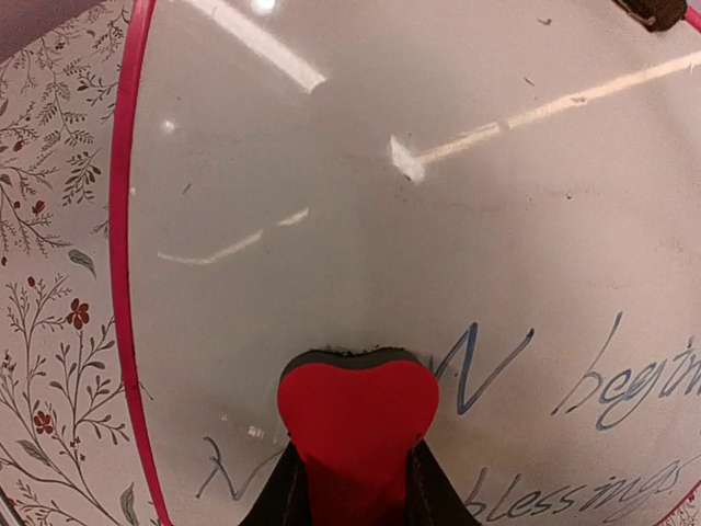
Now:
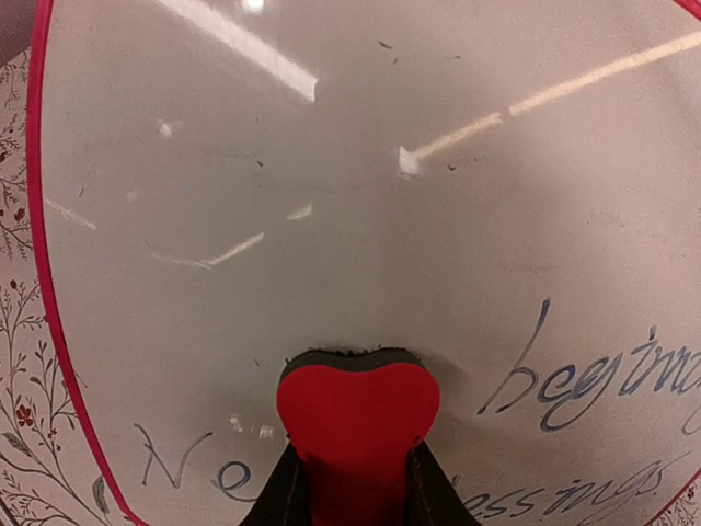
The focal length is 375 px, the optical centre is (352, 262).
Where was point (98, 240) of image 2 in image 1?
[200, 242]
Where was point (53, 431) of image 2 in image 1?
[76, 439]
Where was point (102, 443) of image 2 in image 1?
[157, 457]
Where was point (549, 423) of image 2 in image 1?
[601, 422]
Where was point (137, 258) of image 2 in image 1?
[249, 264]
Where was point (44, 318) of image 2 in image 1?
[67, 319]
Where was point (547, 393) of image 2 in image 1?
[604, 394]
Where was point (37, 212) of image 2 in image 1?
[121, 206]
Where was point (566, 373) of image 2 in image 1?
[622, 375]
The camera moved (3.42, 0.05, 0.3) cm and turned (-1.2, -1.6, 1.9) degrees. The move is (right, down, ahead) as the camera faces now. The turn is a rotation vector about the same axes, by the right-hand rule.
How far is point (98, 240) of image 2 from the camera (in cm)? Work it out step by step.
In image 1: (200, 242)
Lens distortion: too large to triangulate
Depth ≈ 8.7 cm
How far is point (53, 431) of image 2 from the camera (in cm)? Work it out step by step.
In image 1: (76, 439)
Lens distortion: too large to triangulate
Depth ≈ 17.2 cm
